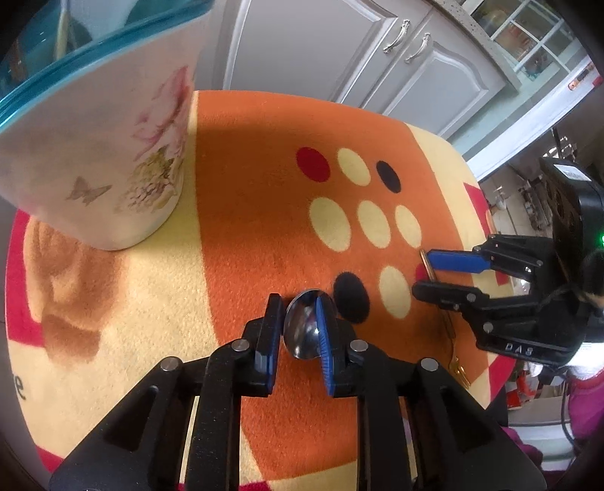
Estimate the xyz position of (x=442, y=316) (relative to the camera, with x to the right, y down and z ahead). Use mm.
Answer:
(127, 61, 172)

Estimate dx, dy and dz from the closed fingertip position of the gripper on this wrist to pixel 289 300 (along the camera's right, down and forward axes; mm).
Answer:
(-5, -3, 5)

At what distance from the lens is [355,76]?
43.3 centimetres

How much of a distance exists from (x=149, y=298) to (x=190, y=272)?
0.095ft

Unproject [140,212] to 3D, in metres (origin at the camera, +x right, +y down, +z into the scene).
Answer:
(-0.075, -0.017, 0.091)

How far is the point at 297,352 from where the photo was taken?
0.365 ft

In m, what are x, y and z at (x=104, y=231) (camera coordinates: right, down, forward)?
(-0.092, -0.007, 0.081)

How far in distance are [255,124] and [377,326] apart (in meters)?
0.184

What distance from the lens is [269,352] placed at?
76mm

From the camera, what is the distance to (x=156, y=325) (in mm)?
105

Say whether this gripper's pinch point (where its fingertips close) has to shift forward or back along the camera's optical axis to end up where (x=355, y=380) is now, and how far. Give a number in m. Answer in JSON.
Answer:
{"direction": "back", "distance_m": 0.064}

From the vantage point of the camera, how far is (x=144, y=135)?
0.186 ft

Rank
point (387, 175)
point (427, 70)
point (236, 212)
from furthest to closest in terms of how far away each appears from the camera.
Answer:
point (427, 70), point (387, 175), point (236, 212)

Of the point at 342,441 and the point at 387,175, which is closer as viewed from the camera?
the point at 342,441

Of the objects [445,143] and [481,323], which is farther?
[445,143]

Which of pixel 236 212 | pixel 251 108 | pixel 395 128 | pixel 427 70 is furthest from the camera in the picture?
pixel 427 70

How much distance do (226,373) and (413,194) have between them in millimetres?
223

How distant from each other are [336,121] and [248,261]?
17.2 centimetres

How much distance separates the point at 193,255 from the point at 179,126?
74mm

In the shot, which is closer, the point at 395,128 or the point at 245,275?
the point at 245,275

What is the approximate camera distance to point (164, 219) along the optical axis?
0.122 m

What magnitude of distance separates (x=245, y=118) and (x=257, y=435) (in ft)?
0.760

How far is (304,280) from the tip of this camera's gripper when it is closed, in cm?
1.9

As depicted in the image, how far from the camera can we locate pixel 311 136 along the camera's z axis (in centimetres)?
19.1

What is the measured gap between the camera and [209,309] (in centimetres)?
11.8

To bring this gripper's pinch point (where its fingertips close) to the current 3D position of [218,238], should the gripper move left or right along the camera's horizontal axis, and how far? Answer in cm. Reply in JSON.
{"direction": "left", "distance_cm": 4.8}

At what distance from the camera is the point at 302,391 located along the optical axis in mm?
118
